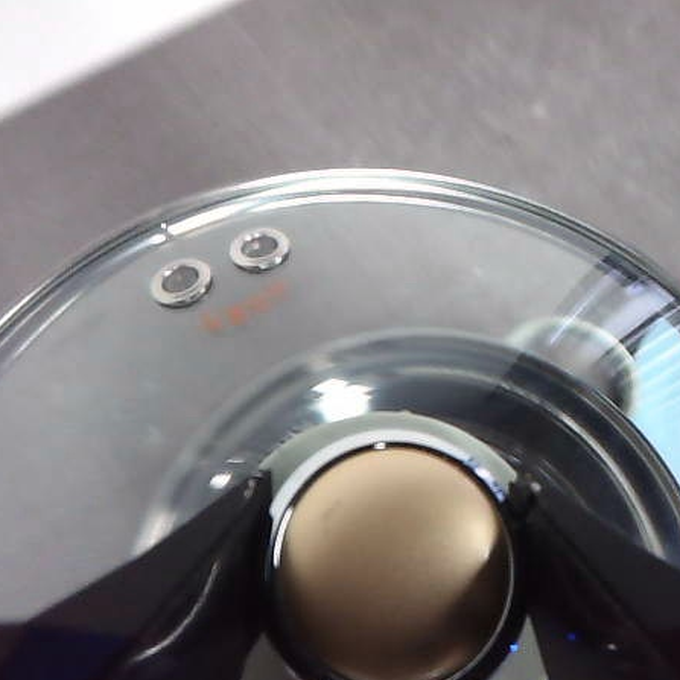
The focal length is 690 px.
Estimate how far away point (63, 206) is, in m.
0.567
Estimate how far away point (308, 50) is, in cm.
63.3
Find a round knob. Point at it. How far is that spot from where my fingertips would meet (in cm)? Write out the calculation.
Where the fingertips would meet: pixel (391, 490), depth ≈ 13.3 cm
Round knob: pixel (396, 569), depth ≈ 10.6 cm
Ahead = object depth - fingertip depth = 10.6 - 13.3 = -2.7 cm
Right of the fingertips ≈ 0.1 cm
Down from the fingertips ≈ 0.7 cm
Distance = √(ahead² + right² + down²) = √((-2.7)² + 0.1² + 0.7²) = 2.8 cm
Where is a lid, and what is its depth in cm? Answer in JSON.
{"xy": [266, 311], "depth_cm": 19.4}
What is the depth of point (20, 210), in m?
0.567
